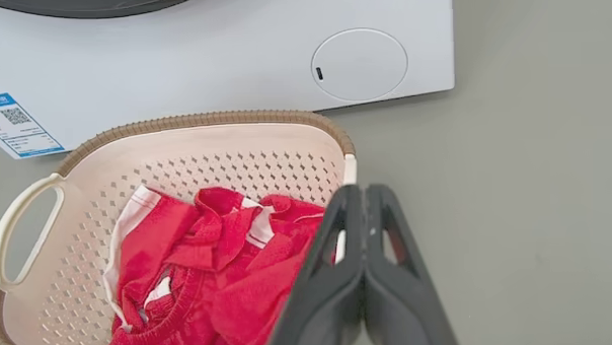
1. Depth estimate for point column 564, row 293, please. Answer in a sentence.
Point column 564, row 293 appears at a camera distance of 39 centimetres.
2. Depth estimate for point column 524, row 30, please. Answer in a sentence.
Point column 524, row 30 appears at a camera distance of 60 centimetres.
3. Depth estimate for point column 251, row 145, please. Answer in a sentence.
Point column 251, row 145 appears at a camera distance of 48 centimetres.
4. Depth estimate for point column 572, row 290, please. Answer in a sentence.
Point column 572, row 290 appears at a camera distance of 39 centimetres.
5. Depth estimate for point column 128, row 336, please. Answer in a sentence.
Point column 128, row 336 appears at a camera distance of 46 centimetres.
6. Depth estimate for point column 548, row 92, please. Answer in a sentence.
Point column 548, row 92 appears at a camera distance of 53 centimetres.
